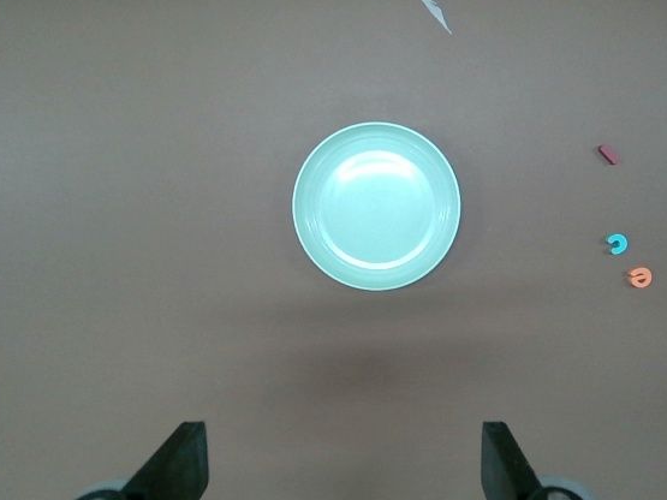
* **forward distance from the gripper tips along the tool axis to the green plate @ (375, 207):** 41 cm
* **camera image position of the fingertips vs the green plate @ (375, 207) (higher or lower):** lower
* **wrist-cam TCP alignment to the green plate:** right: 1 cm, up: 8 cm
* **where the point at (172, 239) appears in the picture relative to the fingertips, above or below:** above
